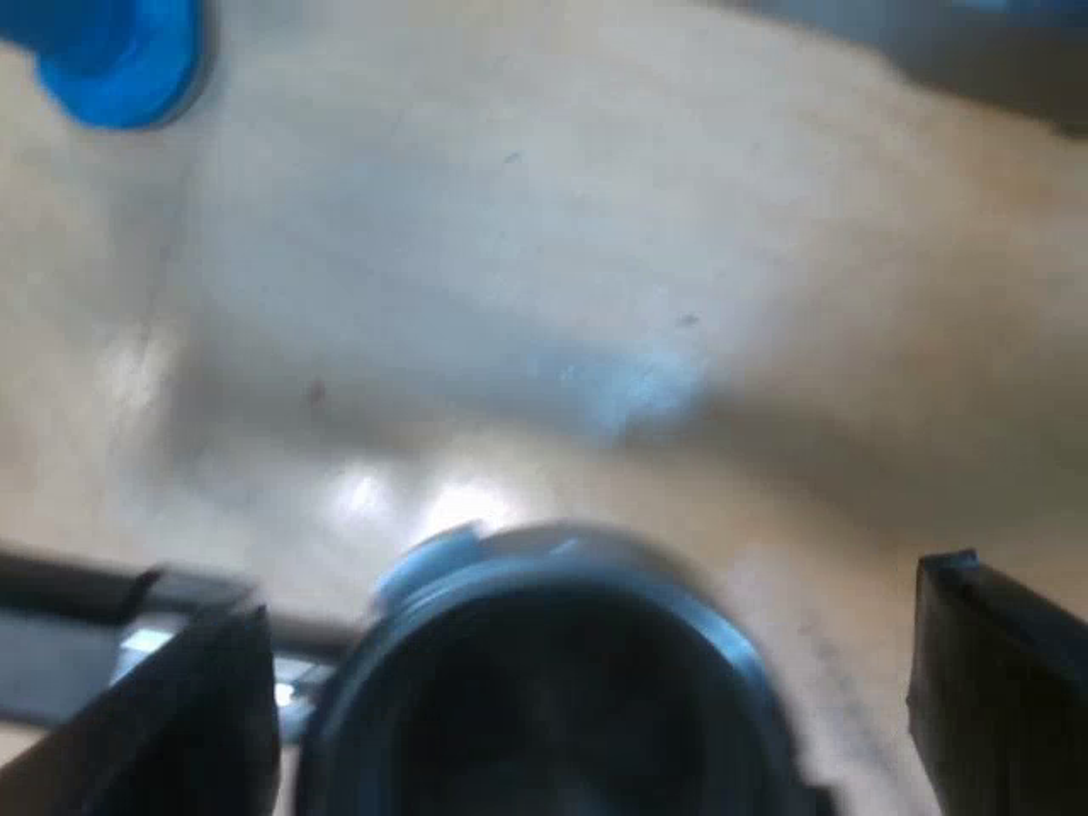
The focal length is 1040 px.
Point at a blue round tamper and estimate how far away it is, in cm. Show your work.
Location: (116, 58)
Edges: (36, 64), (201, 64)
Apparent size = 201 - 36 = 165 px
Physical size ~ 4.3 cm
Depth = focal length * physical size / apparent size = 1040 * 4.3 / 165 = 27.1 cm
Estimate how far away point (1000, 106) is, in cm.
23.6
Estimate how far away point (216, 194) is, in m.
0.28
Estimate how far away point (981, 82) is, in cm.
23.6
